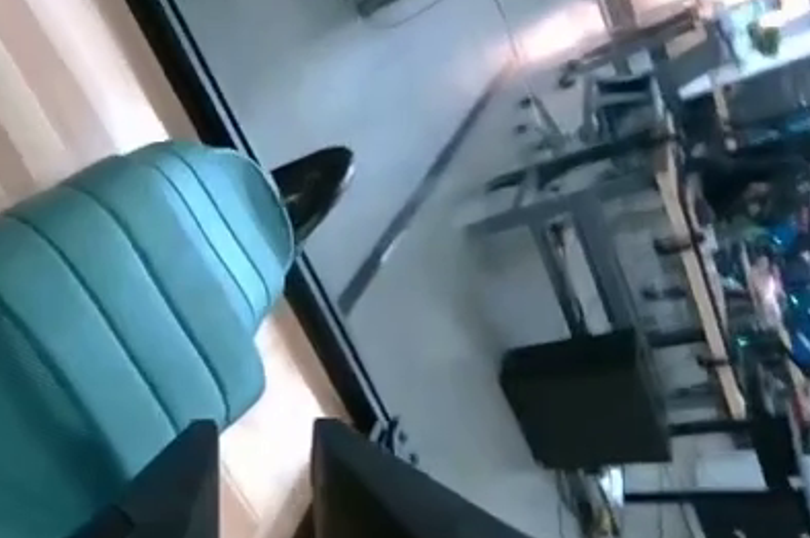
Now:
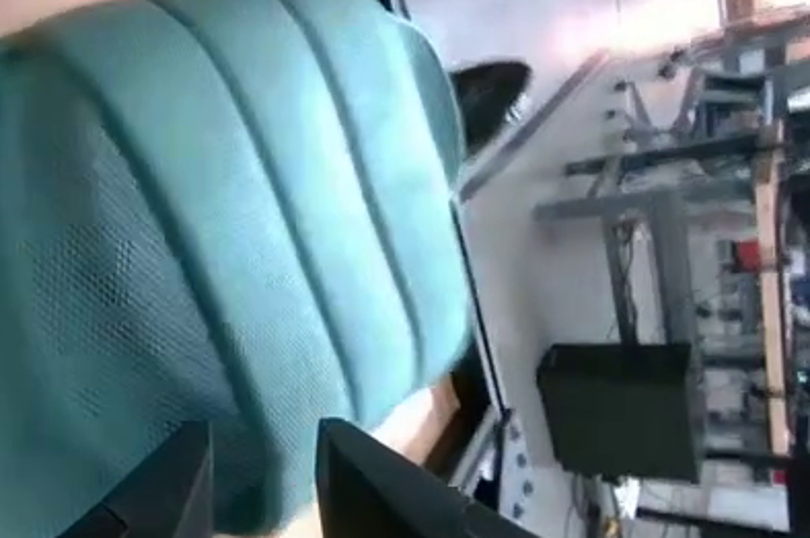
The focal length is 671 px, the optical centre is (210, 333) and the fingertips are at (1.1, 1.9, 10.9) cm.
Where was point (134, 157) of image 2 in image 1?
[14, 317]
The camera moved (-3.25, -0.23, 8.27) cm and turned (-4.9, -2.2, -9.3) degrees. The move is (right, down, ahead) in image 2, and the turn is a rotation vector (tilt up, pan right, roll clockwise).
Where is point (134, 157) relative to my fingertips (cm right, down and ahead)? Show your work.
Match in image 1: (14, 317)
Lens distortion: small
Without the rotation = (14, 317) rotated by (4.9, 2.2, 9.3) degrees = (50, 231)
Parallax in x = 50 − 134 = -84 px
Pixels from centre = 50 − 210 = -160 px
Depth = (focal length × move right − pixels from centre × move ahead) ÷ parallax = (671 × (-3.25) − (-160) × 8.27) ÷ (-84) = (-2180.75 − (-1323.2)) ÷ (-84) = -857.55 ÷ (-84) = 10.2 cm
Right of the camera = (x − centre x) × depth ÷ focal length = (134 − 210) × 10.2 ÷ 671 = -1.2 cm
Down from the camera = (y − centre y) × depth ÷ focal length = (157 − 333) × 10.2 ÷ 671 = -2.7 cm
Offset = (right, down, depth) − fingertips = (-1.2, -2.7, 10.2) − (1.1, 1.9, 10.9) = (-2.3, -4.6, -0.7) cm
Is that point where the fingertips would close? no
